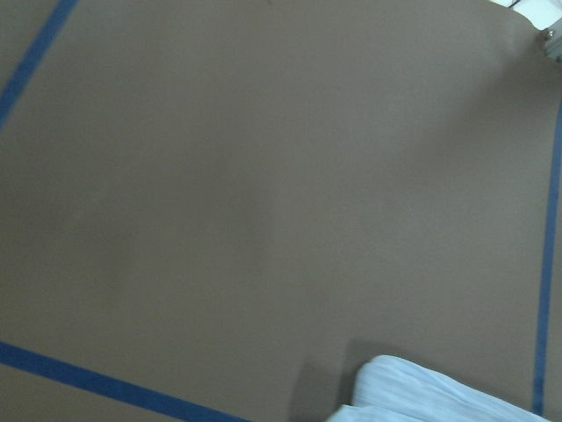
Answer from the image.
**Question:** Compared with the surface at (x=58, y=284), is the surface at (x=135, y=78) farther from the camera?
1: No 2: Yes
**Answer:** 2

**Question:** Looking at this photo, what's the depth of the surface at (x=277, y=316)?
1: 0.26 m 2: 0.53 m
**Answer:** 1

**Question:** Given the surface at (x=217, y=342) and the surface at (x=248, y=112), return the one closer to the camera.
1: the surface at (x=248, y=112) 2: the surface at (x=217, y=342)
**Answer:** 2

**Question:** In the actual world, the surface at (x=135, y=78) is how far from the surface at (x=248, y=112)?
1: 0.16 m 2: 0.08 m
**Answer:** 2

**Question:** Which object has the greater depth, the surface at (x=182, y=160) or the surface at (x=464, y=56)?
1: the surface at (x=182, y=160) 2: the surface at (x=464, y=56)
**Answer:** 2

